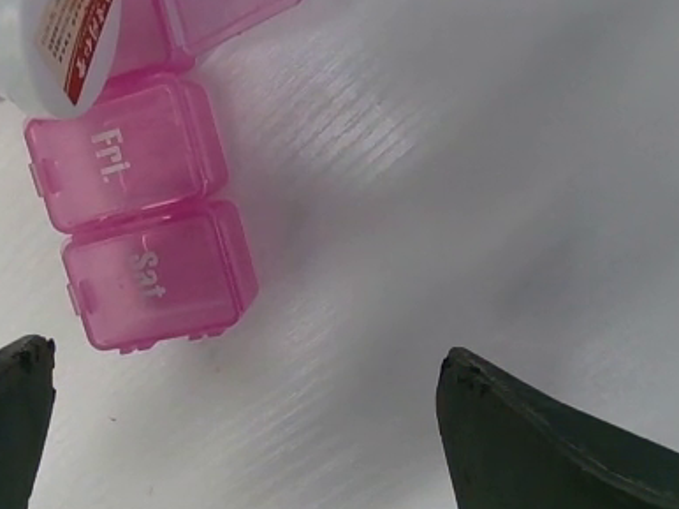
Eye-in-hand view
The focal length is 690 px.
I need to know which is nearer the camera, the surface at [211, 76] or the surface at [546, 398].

The surface at [546, 398] is the nearer one.

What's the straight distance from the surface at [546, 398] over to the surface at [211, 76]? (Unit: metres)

About 0.101 metres.

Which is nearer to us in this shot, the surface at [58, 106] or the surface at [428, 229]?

The surface at [58, 106] is in front.

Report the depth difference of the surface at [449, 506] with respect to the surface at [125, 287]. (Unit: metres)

Roughly 0.026 metres farther from the camera.

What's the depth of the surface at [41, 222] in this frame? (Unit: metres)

0.173 metres or so.

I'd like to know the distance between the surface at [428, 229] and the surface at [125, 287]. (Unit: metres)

I'd say 0.070 metres.

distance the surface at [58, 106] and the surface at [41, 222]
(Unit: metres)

The distance is about 0.068 metres.

